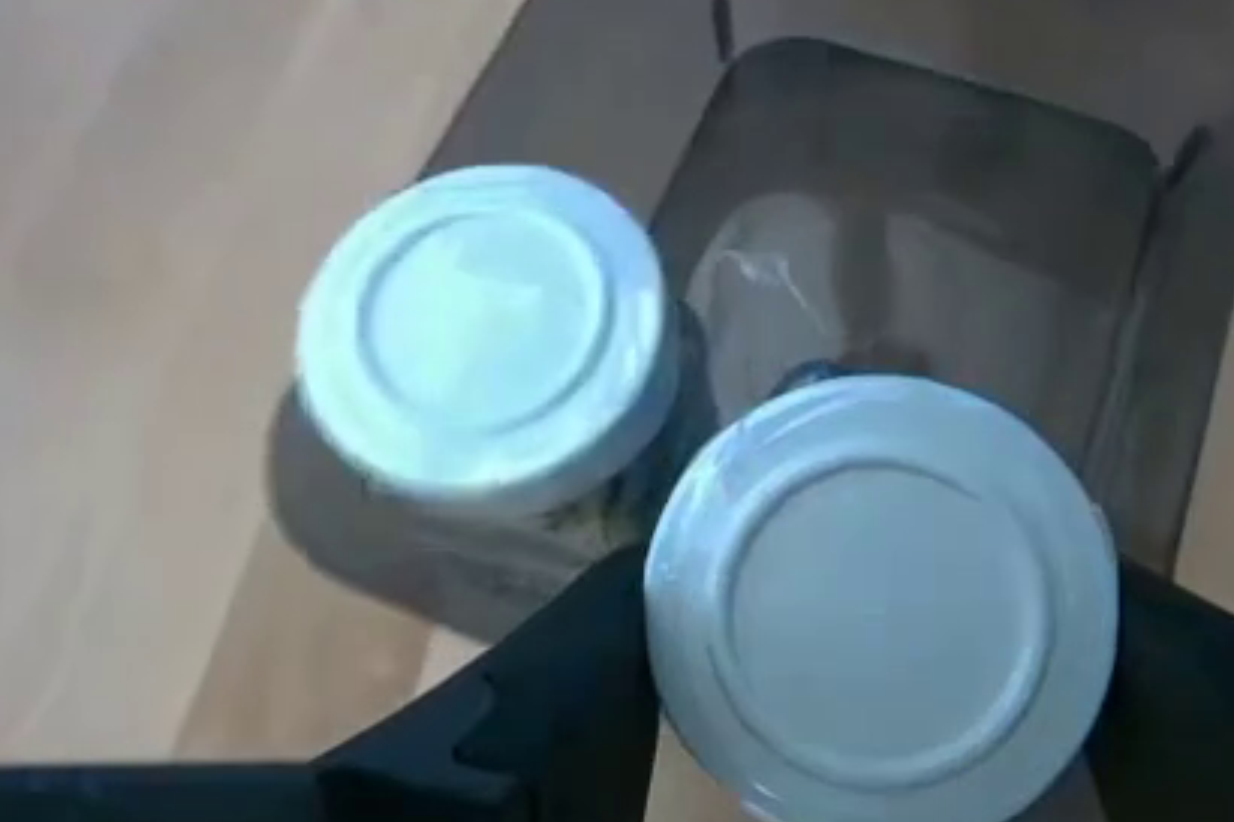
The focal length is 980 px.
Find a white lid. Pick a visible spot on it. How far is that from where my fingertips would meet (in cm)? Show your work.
Where the fingertips would meet: at (840, 598), depth ≈ 11.0 cm
White lid: at (880, 615), depth ≈ 8.9 cm
Forward = object depth − fingertip depth = 8.9 − 11.0 = -2.1 cm
Right of the fingertips ≈ 0.2 cm
Down from the fingertips ≈ -0.2 cm
Straight-line distance = √(forward² + right² + down²) = √((-2.1)² + 0.2² + (-0.2)²) = 2.1 cm
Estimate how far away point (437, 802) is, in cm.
5.4
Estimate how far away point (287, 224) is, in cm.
25.4
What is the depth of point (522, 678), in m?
0.07
